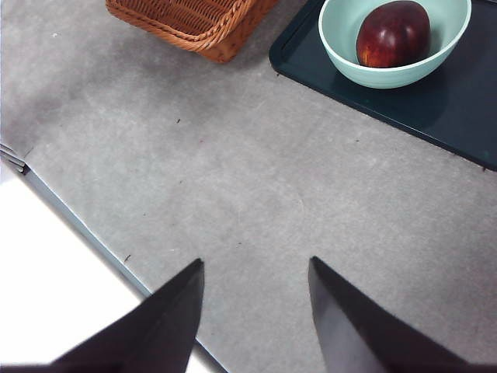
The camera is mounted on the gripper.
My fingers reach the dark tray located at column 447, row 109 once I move 16.8 centimeters right, 2.3 centimeters up and 20.6 centimeters forward.
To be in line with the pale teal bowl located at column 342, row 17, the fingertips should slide 8.3 centimeters right.
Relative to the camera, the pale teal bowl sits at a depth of 33.5 centimeters.
